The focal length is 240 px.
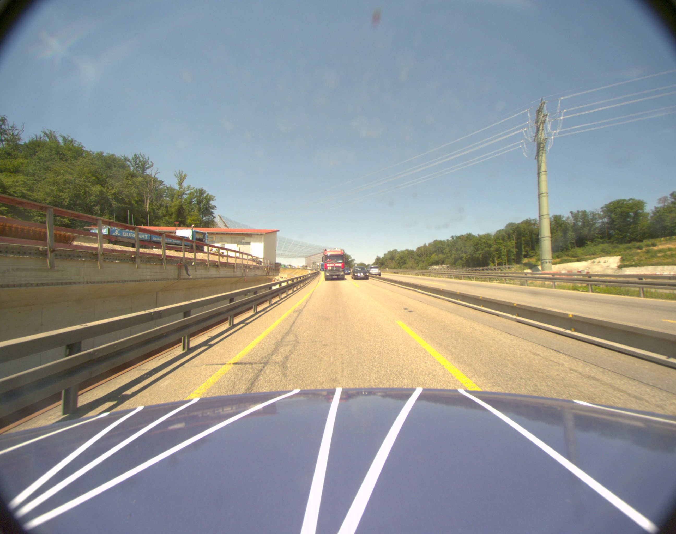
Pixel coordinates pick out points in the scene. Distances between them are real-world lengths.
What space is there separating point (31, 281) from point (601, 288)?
23943 mm

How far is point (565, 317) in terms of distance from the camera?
7.22 m

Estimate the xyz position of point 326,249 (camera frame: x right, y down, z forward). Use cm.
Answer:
(-172, -264, 3155)

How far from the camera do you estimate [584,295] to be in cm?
1139

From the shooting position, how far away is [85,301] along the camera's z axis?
911 centimetres

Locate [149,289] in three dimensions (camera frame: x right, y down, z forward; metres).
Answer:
(-9.37, 1.00, 11.72)

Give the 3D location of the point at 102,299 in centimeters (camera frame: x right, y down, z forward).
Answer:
(-982, 125, 983)

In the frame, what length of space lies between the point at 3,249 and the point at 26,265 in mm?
592

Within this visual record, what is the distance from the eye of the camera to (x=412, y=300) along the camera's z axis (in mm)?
11368

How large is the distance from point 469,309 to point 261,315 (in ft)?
24.5

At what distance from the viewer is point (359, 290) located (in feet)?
55.6

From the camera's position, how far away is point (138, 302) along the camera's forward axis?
1184 cm

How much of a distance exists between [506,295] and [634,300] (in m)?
4.30

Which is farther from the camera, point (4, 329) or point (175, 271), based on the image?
point (175, 271)

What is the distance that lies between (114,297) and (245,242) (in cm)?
2397

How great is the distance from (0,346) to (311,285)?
1694 cm

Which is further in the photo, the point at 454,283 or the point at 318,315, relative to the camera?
the point at 454,283

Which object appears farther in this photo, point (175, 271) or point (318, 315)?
point (175, 271)

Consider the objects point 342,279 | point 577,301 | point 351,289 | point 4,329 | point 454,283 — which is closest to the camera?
point 4,329

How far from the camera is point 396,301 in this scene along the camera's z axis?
11.4m

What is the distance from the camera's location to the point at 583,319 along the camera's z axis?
6.85 metres

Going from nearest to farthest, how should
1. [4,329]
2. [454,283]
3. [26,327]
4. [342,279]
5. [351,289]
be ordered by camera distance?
[4,329], [26,327], [351,289], [454,283], [342,279]

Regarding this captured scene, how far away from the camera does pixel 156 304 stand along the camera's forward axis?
13.1 m
